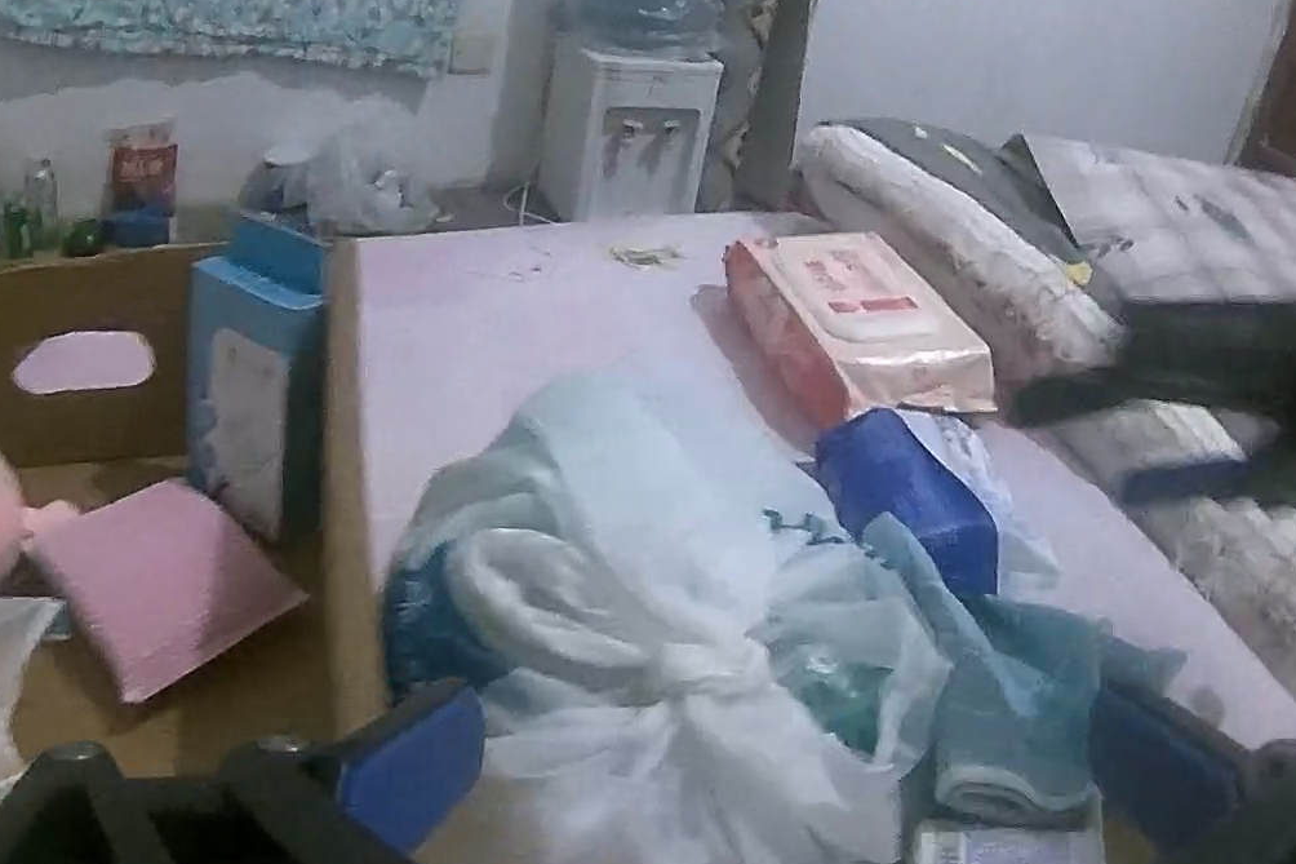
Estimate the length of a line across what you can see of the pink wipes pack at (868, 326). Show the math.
Actual size ≈ 13.2 cm
Edge pixels: (749, 338), (958, 317)
Size in pixels = sqrt((958 - 749)^2 + (338 - 317)^2) = 210 px
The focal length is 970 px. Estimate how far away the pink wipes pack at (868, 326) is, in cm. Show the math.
Distance from the camera = focal length * actual size / size in pixels = 970 * 13.2 / 210 = 61.0 cm
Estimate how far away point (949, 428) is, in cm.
49.2
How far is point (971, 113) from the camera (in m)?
2.255
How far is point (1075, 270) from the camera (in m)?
0.650
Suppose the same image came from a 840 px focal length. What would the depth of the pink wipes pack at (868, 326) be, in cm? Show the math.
Distance from the camera = focal length * actual size / size in pixels = 840 * 13.2 / 210 = 52.8 cm
